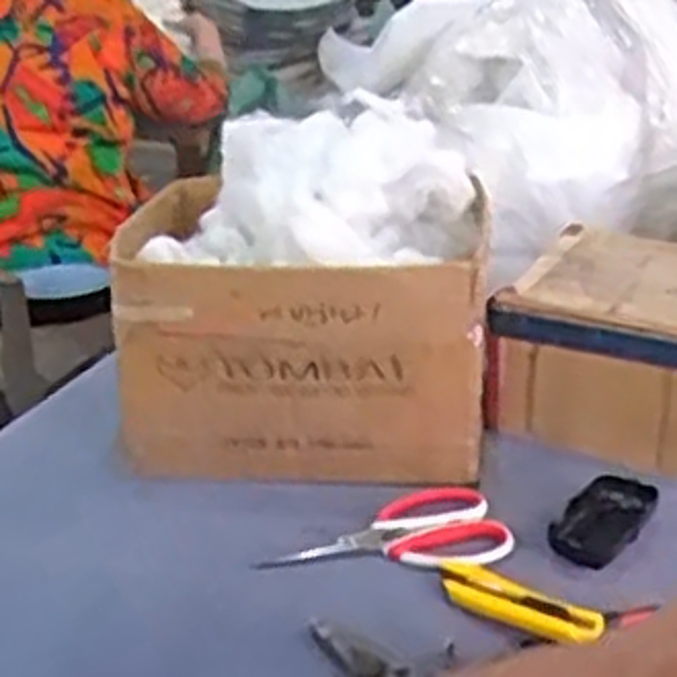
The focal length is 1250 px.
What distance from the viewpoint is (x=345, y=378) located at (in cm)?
100.2

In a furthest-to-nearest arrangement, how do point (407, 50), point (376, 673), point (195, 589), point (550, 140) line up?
1. point (407, 50)
2. point (550, 140)
3. point (195, 589)
4. point (376, 673)

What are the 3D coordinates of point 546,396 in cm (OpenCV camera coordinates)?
(17.5, 4.9, 106.1)

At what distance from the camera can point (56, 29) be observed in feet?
6.640

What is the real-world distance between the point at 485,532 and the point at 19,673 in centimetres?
35.5

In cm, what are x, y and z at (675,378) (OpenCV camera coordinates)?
(27.0, 3.2, 101.3)

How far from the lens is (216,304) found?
3.164 ft

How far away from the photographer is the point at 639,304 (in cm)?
106.6

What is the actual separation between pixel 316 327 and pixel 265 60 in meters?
1.737

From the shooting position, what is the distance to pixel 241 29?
2.537 m

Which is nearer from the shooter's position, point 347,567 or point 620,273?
point 347,567

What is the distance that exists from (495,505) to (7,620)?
0.389m

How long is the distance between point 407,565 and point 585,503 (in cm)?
15.1

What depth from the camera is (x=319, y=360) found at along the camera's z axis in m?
1.001

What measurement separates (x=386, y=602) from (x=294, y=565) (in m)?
0.081

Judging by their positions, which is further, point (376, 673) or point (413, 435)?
point (413, 435)

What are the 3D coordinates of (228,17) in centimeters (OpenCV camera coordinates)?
(-22.2, -64.8, 250.9)

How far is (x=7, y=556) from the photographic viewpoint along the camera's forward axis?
96.4cm

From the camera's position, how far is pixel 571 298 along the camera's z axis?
1.087 m

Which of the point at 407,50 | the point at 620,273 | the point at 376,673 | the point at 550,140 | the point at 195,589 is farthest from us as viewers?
the point at 407,50

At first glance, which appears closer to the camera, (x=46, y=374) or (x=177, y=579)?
(x=177, y=579)

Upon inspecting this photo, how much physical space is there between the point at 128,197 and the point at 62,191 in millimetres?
153

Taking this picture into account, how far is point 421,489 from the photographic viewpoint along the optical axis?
1.027 metres
